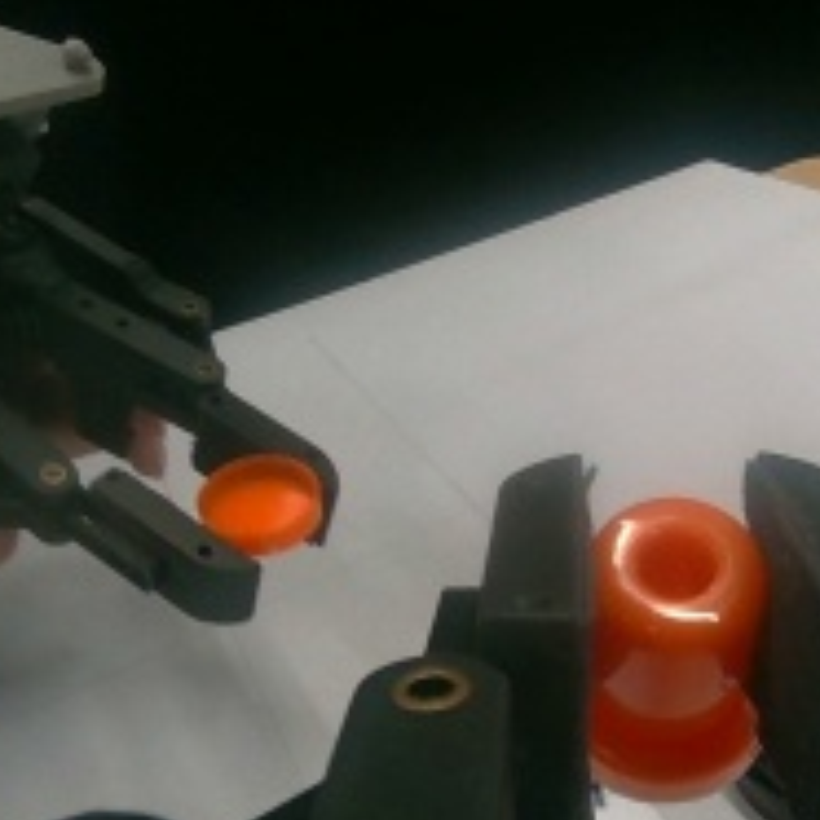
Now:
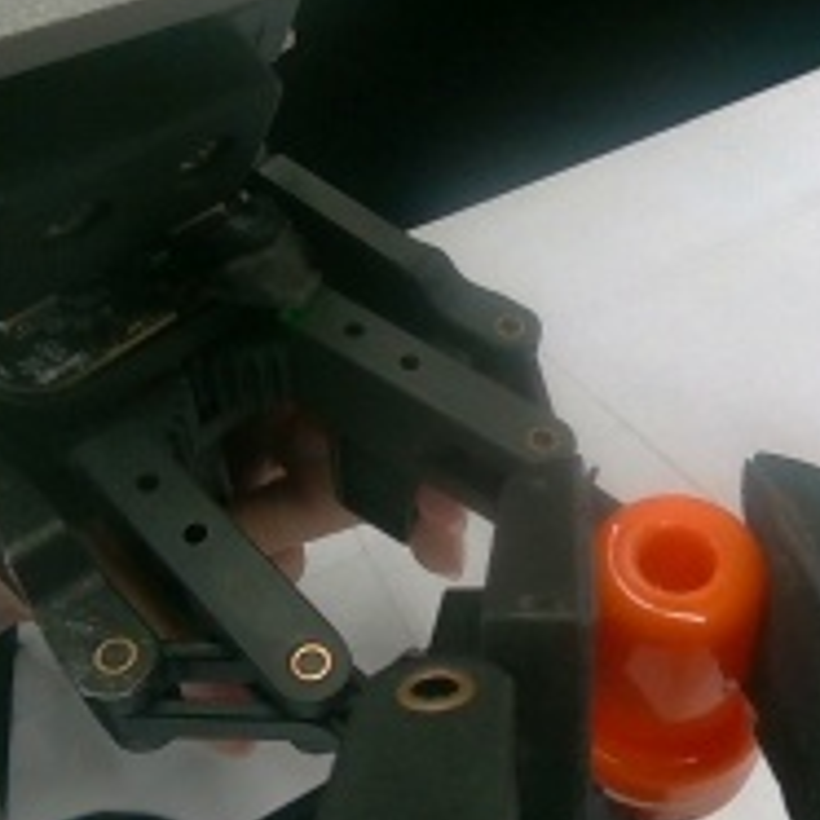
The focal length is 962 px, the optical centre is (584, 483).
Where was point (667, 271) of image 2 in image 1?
[519, 359]
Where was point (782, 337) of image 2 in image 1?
[614, 426]
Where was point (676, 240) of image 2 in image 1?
[530, 330]
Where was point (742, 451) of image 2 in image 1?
hidden
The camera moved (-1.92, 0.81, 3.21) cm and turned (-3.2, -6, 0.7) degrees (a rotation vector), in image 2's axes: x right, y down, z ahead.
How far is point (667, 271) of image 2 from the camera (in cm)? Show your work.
Same point in image 1: (519, 359)
Lens distortion: small
Without the rotation = (519, 359) rotated by (3.2, 6, -0.7) degrees = (618, 304)
Parallax in x = 618 − 667 = -49 px
Pixels from centre = 618 − 584 = 34 px
Depth = (focal length × move right − pixels from centre × move ahead) / parallax = (962 × (-1.92) − 34 × 3.21) / (-49) = (-1847.04 − 109.14) / (-49) = -1956.18 / (-49) = 39.9 cm
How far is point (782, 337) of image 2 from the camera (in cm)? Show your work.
Same point in image 1: (614, 426)
Lens distortion: small
Without the rotation = (614, 426) rotated by (3.2, 6, -0.7) degrees = (715, 370)
Parallax in x = 715 − 782 = -67 px
Pixels from centre = 715 − 584 = 131 px
Depth = (focal length × move right − pixels from centre × move ahead) / parallax = (962 × (-1.92) − 131 × 3.21) / (-67) = (-1847.04 − 420.51) / (-67) = -2267.55 / (-67) = 33.8 cm
